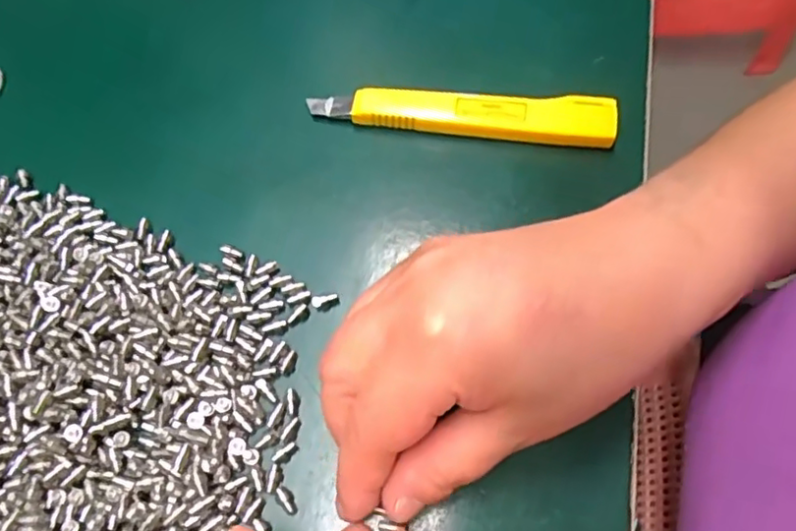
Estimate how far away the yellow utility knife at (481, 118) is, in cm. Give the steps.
Edge pixels: (306, 100), (617, 124)
Real size across the view: about 13.8 cm
Apparent size = sqrt((617 - 306)^2 + (124 - 100)^2) = 312 px
Focal length: about 620 px
Depth = focal length * real size / apparent size = 620 * 13.8 / 312 = 27.4 cm
